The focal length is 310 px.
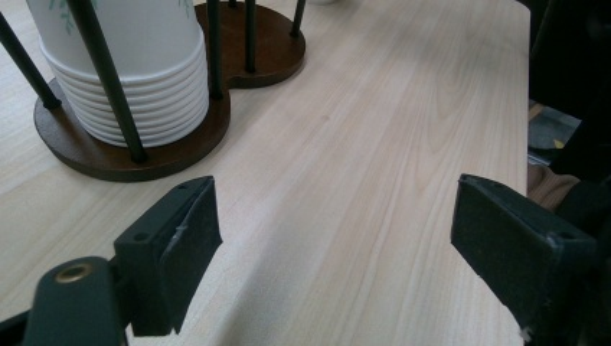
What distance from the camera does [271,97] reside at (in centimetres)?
22.9

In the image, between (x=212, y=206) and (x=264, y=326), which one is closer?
(x=212, y=206)

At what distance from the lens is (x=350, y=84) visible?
25.6 centimetres

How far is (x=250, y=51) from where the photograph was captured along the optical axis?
0.211m

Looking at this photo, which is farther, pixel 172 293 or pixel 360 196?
pixel 360 196

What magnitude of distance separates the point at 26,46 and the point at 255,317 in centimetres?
23.9

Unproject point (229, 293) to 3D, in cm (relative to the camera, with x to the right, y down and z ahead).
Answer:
(-3.5, 5.6, 14.5)

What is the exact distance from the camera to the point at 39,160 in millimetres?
166

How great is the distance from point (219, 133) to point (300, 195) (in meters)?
0.061

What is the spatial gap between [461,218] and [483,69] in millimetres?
278

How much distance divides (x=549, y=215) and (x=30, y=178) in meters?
0.216

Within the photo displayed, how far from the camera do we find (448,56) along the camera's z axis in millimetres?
312

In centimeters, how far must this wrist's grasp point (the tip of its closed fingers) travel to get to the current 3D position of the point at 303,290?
6.3

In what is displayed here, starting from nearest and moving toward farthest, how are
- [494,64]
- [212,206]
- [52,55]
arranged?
[212,206] → [52,55] → [494,64]

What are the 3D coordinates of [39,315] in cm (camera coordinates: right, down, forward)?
(-4.2, 2.3, 4.9)

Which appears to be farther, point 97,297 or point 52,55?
point 52,55

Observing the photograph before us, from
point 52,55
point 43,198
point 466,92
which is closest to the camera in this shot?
point 52,55

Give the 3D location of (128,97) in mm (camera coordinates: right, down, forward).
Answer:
(-81, -35, 142)

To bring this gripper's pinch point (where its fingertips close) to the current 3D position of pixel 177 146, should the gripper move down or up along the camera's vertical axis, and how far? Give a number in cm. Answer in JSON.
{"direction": "up", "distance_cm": 2.3}

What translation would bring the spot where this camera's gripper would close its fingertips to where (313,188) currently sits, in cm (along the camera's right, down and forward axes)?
(-0.5, 0.1, 7.5)

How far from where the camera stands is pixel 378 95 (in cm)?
25.3

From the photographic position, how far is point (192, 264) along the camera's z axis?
81 millimetres

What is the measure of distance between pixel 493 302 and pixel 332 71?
19.8cm

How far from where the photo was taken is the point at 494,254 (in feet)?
0.258

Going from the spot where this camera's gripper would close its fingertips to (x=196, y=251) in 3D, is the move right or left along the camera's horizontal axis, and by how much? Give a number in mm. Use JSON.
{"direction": "left", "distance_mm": 39}

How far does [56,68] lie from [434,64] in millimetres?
290

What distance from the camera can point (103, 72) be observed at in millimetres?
115
